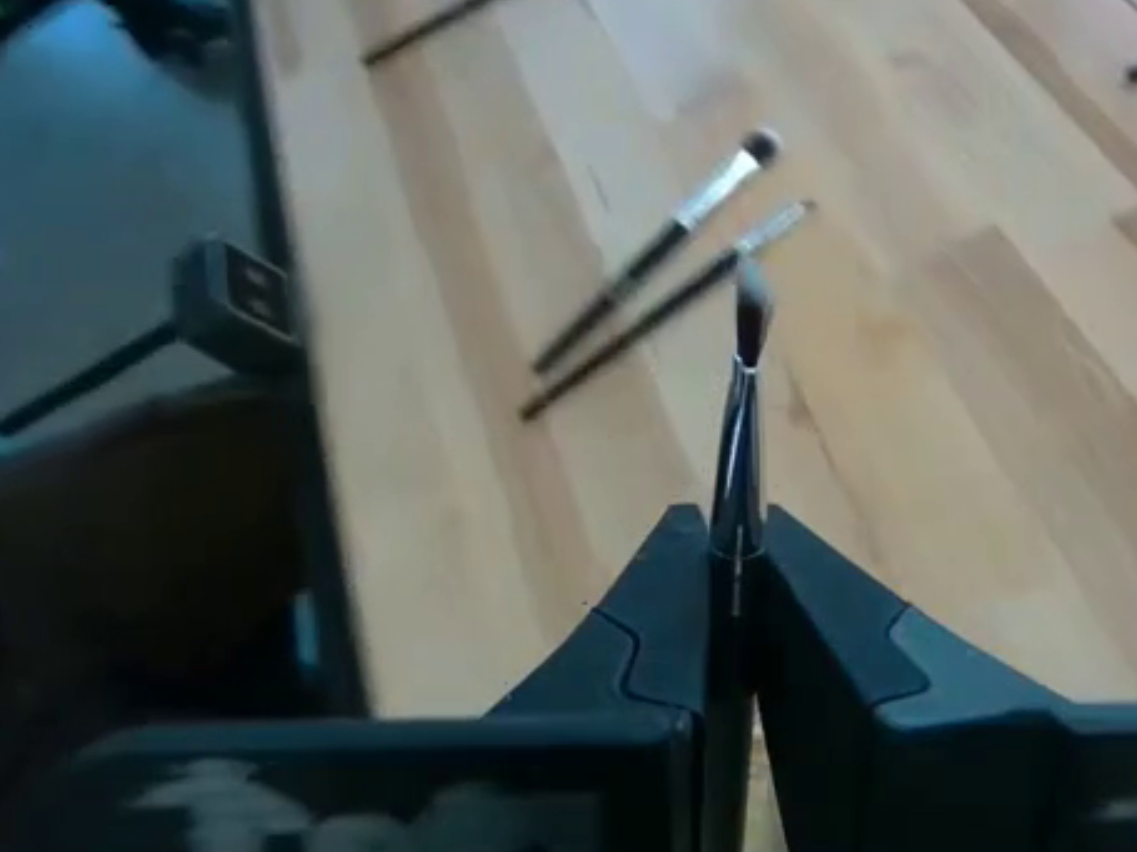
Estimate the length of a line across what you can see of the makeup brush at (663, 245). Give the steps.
Actual size ~ 13.6 cm
Opposite edges: (537, 372), (774, 135)
Size in the image = sqrt((774 - 537)**2 + (372 - 135)**2) = 335 px
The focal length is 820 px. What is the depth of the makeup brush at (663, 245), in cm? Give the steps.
Distance = focal length * actual size / size in the image = 820 * 13.6 / 335 = 33.3 cm
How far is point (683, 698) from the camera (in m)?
0.061
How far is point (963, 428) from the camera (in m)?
0.262
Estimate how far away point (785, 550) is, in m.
0.089
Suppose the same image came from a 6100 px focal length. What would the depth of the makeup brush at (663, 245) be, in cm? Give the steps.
Distance = focal length * actual size / size in the image = 6100 * 13.6 / 335 = 247.6 cm
